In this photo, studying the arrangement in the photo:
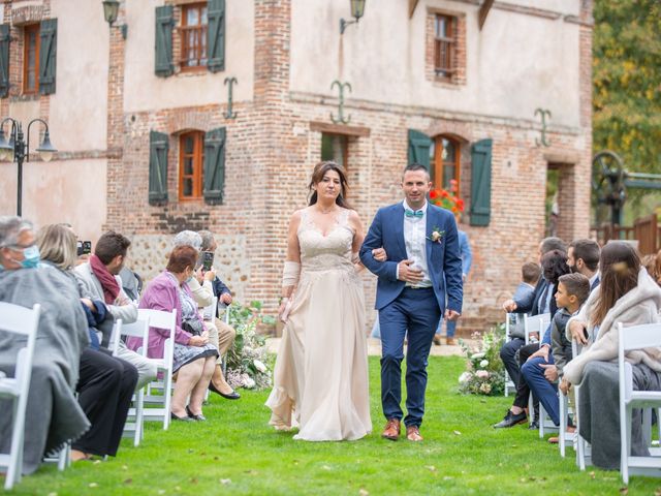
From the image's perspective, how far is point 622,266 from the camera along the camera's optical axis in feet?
28.5

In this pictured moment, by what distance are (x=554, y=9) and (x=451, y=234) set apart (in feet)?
57.3

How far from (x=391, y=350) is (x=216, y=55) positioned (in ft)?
45.9

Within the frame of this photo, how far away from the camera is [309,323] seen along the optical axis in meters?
10.3

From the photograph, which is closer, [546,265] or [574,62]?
[546,265]

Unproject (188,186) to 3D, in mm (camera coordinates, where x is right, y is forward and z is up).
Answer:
(-2454, 24531, 1062)

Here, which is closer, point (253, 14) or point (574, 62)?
point (253, 14)

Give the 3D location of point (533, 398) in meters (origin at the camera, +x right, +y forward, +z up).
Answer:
(1.65, 11.51, -1.22)

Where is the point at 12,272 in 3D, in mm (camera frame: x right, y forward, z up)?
(-1792, 8008, -137)

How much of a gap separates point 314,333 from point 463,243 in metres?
11.5

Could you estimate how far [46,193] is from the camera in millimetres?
26469

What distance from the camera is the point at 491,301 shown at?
2600 centimetres

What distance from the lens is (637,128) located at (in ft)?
111

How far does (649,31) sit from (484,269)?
10.9 metres

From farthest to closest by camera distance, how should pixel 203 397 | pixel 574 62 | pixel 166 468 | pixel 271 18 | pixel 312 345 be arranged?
1. pixel 574 62
2. pixel 271 18
3. pixel 203 397
4. pixel 312 345
5. pixel 166 468

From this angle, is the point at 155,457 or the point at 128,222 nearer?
the point at 155,457

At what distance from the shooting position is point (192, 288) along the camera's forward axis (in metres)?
11.9

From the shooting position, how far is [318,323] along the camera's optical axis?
10.3 m

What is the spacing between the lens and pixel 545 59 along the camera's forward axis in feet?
87.9

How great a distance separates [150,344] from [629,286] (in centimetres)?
407

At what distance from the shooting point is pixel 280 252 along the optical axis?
23000 millimetres

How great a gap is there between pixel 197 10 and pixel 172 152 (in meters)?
2.45

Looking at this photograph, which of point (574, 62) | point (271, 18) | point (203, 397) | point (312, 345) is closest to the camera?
point (312, 345)
